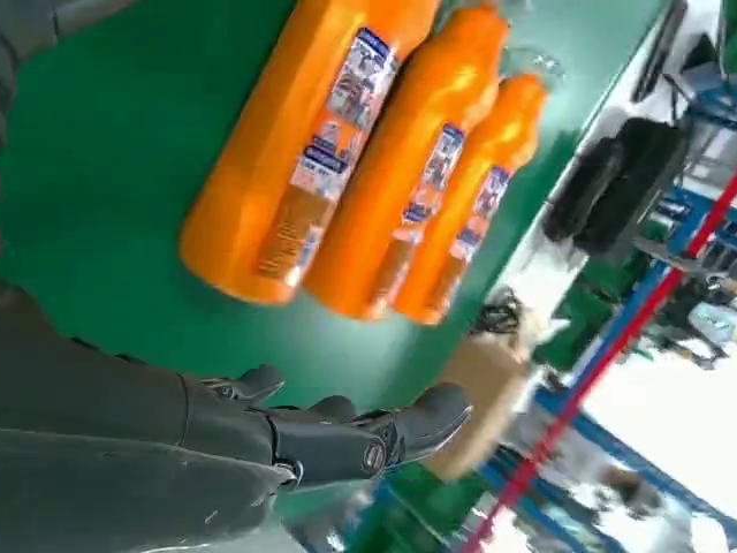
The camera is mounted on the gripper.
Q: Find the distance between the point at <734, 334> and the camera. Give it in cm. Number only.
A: 364.7
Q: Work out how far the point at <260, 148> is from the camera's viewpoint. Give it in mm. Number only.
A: 284
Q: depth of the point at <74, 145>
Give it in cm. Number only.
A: 25.1
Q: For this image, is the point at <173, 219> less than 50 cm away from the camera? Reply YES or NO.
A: YES
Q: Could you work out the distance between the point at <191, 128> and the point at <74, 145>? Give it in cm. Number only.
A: 6.8
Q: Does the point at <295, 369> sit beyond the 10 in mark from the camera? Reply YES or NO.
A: YES
